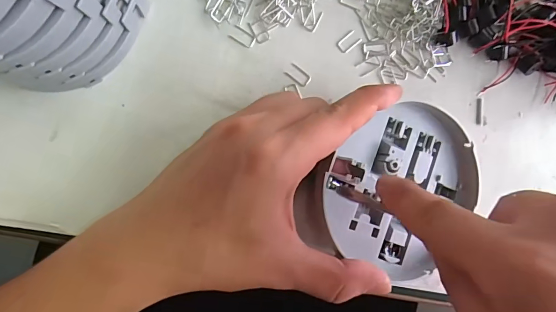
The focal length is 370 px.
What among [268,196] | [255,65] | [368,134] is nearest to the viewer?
[268,196]

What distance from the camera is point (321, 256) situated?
0.628 feet

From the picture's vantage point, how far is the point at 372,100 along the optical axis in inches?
7.61

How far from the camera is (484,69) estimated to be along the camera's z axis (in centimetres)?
25.6

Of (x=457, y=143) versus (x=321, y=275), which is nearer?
(x=321, y=275)

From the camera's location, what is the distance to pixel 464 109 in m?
0.254

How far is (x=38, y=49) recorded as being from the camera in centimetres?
17.2

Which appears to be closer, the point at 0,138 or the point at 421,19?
the point at 0,138

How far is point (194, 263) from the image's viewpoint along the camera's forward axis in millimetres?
168

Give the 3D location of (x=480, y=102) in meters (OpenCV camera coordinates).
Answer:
(0.138, -0.037, 0.255)

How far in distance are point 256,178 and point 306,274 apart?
0.190 feet

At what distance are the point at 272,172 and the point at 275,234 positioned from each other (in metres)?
0.031

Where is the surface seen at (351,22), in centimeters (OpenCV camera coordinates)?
(4.8, -8.9, 24.7)

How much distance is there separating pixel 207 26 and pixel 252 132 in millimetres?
94

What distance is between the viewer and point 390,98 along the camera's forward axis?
0.653ft

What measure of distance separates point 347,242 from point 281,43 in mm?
130

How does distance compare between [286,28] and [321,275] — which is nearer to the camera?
[321,275]

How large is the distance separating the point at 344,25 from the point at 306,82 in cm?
4.7

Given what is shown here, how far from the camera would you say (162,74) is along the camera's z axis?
232mm

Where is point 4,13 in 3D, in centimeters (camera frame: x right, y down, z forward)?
(-10.6, -5.5, 14.6)

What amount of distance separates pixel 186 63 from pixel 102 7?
0.192 ft

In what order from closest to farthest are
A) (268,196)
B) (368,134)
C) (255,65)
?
(268,196) → (368,134) → (255,65)

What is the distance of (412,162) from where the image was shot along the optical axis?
227 millimetres
